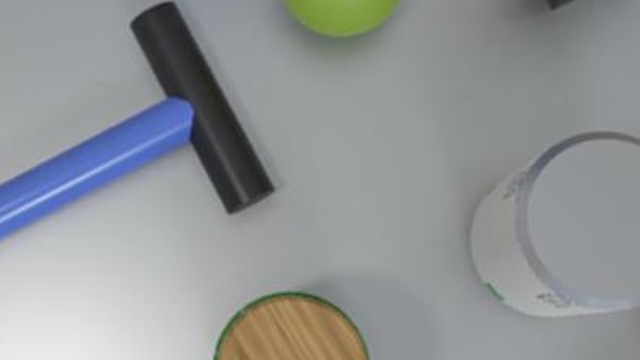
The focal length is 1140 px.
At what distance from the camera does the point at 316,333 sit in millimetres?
480

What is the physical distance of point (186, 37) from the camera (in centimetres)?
57.2

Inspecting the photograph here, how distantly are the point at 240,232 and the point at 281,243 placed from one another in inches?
0.86

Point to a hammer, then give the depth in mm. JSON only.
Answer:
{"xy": [2, 210], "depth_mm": 552}

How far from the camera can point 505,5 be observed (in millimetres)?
606

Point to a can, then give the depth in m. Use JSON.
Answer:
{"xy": [586, 227], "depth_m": 0.479}

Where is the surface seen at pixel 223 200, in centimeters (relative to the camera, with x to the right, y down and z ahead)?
(-4.8, 1.0, 56.6)

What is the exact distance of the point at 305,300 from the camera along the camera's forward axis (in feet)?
1.582

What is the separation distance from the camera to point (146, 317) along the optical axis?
1.881 feet

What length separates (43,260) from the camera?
57.5 cm

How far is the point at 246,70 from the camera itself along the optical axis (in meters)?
0.594

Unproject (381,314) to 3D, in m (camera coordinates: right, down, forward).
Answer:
(0.031, 0.068, 0.580)

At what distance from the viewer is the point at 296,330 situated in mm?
480
